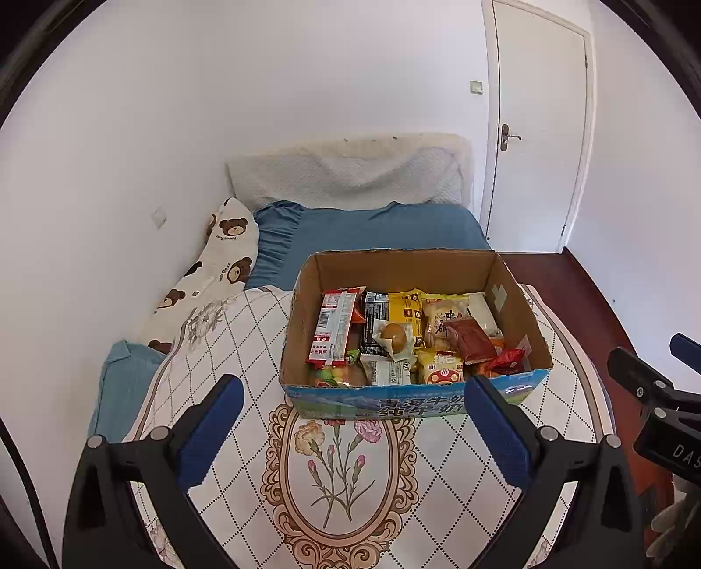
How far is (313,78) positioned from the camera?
3.651 ft

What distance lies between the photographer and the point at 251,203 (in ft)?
5.220

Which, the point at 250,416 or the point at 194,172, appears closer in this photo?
the point at 250,416

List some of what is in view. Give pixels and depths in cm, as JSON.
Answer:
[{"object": "red-and-white stick pack", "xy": [333, 326], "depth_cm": 39.7}, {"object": "wrapped brown egg", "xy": [393, 336], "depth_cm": 36.6}, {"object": "dark red pouch", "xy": [471, 339], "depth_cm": 35.4}, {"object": "white diamond-pattern cover", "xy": [443, 464], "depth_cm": 28.0}, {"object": "open cardboard box", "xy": [519, 302], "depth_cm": 35.2}, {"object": "bear-print pillow", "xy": [228, 245], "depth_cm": 122.6}]

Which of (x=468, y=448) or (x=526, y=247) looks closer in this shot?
(x=468, y=448)

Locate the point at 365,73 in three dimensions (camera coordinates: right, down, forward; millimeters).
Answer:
(69, -1208, 1089)

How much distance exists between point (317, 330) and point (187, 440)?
34.0cm

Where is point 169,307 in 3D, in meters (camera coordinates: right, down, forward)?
(-0.761, 0.048, 0.933)

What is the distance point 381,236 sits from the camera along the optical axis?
1.306 m

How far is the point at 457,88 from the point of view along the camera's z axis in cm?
109.8

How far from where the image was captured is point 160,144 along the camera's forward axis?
850 millimetres

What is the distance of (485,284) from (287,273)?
909mm

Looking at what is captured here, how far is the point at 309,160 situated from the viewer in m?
1.418

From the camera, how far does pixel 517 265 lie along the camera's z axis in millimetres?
1698

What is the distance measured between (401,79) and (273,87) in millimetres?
714

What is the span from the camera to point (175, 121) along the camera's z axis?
90.6cm

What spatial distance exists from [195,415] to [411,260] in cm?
41.1

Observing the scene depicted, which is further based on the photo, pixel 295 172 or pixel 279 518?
pixel 295 172
